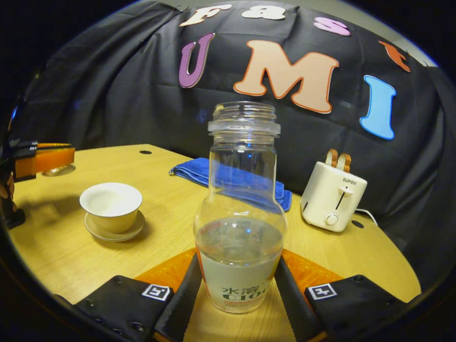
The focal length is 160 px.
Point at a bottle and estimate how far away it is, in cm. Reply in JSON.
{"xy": [240, 221], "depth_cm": 8.8}
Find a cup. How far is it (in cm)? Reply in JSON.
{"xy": [112, 199], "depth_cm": 18.8}
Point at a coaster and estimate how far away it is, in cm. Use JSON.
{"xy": [116, 237], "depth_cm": 15.4}
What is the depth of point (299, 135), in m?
0.524
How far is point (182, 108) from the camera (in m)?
0.614
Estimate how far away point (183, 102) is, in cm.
60.4
